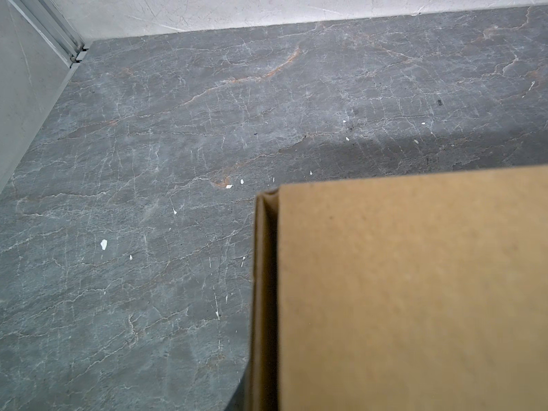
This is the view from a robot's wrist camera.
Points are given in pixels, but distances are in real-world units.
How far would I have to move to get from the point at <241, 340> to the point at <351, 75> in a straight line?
roughly 0.303 m
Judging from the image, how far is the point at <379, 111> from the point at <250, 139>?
That's roughly 0.153 m.
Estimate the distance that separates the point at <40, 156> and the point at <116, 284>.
About 0.204 m.
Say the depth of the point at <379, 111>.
Roughly 0.258 m.
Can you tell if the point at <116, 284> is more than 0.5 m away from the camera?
No
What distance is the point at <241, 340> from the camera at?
Close to 0.185 m.
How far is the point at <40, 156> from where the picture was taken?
Somewhere near 0.297 m.
